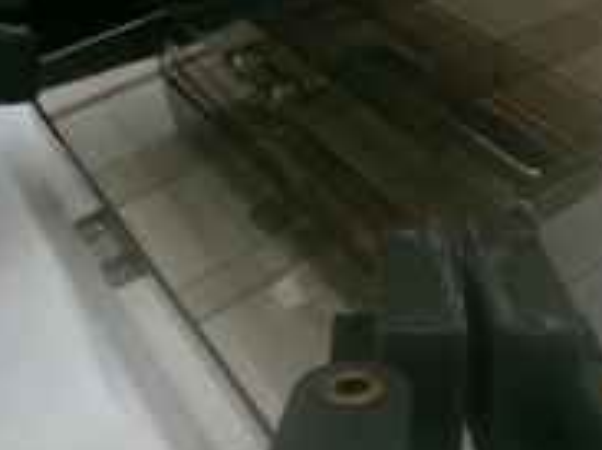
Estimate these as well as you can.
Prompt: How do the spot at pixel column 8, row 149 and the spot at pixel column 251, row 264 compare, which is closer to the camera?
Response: spot at pixel column 251, row 264

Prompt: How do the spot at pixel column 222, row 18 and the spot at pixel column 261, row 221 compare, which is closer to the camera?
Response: spot at pixel column 222, row 18

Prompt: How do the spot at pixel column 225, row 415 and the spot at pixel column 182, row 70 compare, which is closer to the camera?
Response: spot at pixel column 225, row 415

